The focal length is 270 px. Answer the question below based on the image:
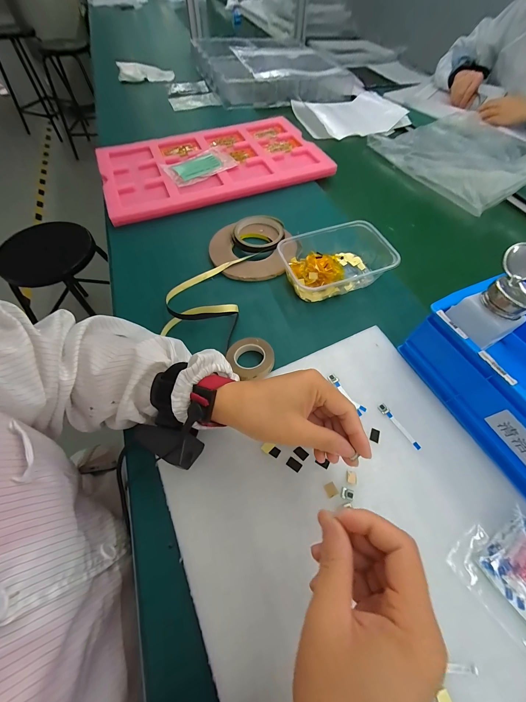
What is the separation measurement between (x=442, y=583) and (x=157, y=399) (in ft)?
1.005

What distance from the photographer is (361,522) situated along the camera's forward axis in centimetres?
18.0

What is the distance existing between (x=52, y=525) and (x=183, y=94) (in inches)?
47.69

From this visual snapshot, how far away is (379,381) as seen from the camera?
34.1 centimetres

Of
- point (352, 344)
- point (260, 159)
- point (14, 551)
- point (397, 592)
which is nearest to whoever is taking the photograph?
point (397, 592)

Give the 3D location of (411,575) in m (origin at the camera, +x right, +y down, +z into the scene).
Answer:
(0.086, 0.130, 0.154)

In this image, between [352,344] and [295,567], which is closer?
[295,567]

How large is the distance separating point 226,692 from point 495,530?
26.9 cm

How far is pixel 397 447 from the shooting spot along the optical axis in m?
0.299

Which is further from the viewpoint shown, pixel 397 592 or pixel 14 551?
pixel 14 551

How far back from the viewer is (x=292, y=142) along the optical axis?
0.638 metres

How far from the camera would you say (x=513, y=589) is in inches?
9.14

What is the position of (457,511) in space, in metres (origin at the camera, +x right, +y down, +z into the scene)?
(0.195, 0.160, 0.265)

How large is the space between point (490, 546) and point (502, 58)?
1.338m

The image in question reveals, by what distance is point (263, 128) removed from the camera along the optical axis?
0.686 metres

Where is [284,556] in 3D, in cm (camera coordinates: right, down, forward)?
(2.0, 18.9, 24.4)

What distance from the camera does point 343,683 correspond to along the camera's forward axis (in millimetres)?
133

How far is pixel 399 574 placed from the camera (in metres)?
0.156

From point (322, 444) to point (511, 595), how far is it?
20.7 centimetres

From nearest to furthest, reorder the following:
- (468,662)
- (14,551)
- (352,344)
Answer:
(14,551) < (468,662) < (352,344)

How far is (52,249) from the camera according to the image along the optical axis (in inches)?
36.79

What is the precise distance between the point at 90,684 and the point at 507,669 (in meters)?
0.334

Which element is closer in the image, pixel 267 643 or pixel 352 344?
pixel 267 643
